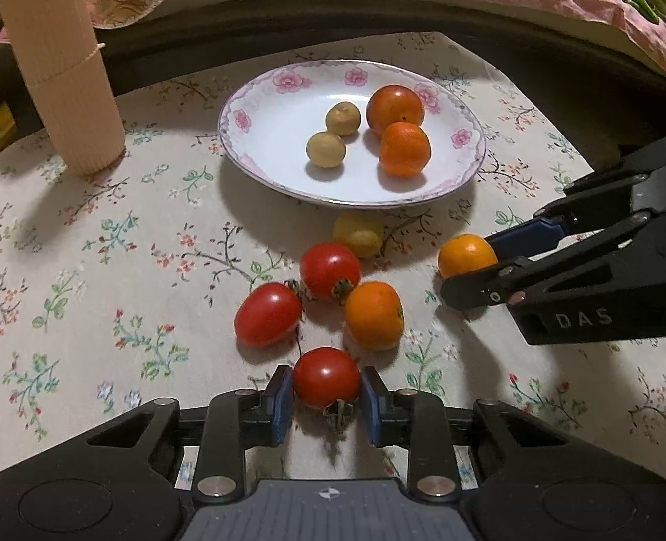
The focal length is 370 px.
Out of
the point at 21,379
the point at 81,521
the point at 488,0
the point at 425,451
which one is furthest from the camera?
the point at 488,0

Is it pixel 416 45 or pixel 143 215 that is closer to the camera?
pixel 143 215

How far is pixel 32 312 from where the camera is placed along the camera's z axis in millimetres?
176

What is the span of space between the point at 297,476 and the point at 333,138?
19.3 cm

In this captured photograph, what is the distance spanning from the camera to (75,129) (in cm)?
20.7

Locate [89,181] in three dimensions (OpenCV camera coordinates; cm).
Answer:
(-19.2, -7.3, 24.4)

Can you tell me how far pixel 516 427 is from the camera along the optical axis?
8.0 cm

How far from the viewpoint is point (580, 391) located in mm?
169

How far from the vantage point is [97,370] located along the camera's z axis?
16.3 centimetres

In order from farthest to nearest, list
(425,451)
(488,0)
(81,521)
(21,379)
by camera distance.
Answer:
1. (488,0)
2. (21,379)
3. (425,451)
4. (81,521)

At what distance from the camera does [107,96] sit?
0.22m

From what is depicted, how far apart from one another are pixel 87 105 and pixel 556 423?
1.168 ft

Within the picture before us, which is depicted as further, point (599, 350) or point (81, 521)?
point (599, 350)

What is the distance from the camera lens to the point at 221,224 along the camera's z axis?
22.2 centimetres

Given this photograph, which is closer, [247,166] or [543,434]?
[543,434]

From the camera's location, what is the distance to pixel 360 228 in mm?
195

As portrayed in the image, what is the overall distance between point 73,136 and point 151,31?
133 millimetres

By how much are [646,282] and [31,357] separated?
0.28 meters

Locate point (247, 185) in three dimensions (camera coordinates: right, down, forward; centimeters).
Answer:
(-5.7, -5.8, 24.2)

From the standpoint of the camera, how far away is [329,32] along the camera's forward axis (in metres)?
0.29

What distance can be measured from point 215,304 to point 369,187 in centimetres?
11.9

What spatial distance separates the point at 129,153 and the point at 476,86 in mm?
338

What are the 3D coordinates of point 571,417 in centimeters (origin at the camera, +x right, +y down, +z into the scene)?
(13.1, 7.8, 16.1)
